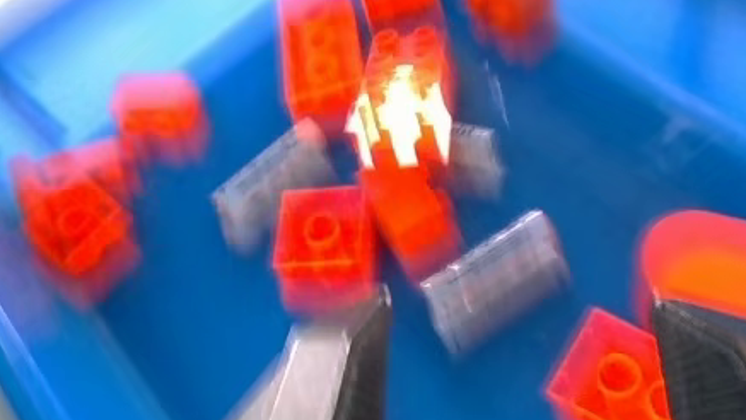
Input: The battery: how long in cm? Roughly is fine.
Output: around 4cm
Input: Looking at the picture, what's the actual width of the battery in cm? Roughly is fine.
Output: around 2cm
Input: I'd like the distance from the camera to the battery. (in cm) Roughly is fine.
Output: around 20cm
